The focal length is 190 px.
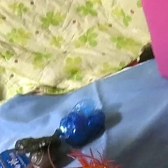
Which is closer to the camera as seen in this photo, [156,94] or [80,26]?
[156,94]

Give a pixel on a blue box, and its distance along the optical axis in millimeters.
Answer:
[11,167], 336 millimeters

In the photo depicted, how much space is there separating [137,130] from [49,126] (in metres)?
0.30

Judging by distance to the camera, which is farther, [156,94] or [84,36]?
[84,36]

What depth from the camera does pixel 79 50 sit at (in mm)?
933

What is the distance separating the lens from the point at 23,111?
0.69 metres

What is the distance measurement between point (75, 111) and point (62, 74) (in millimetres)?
515

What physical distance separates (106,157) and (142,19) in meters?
0.66

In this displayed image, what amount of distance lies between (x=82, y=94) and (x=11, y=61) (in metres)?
0.47

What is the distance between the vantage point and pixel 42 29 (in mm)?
993

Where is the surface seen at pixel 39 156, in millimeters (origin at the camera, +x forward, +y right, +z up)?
(333, -83, -131)

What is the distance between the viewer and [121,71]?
30.42 inches

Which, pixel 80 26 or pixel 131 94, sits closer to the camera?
pixel 131 94

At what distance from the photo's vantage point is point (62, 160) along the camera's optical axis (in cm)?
35.5

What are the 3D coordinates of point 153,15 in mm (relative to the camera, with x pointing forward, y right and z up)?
(433, 163, 177)

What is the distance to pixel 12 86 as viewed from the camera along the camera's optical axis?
3.512 ft

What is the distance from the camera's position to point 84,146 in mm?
372

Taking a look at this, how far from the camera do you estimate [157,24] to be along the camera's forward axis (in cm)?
43.4
